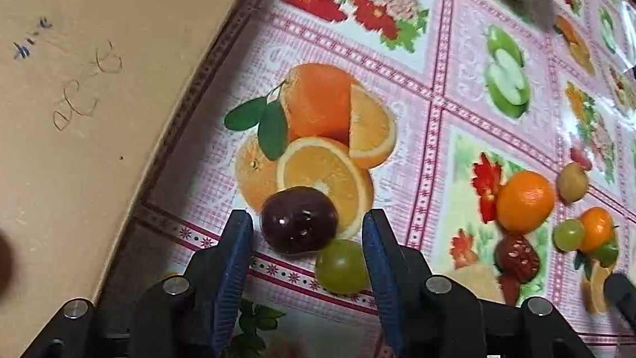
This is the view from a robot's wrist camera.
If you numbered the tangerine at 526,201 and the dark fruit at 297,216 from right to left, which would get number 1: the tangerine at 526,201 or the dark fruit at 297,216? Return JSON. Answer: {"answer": "the tangerine"}
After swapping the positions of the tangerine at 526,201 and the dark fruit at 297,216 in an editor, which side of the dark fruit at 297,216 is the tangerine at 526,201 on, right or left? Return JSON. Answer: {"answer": "left"}
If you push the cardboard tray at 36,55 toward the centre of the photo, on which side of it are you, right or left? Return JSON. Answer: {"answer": "left"}
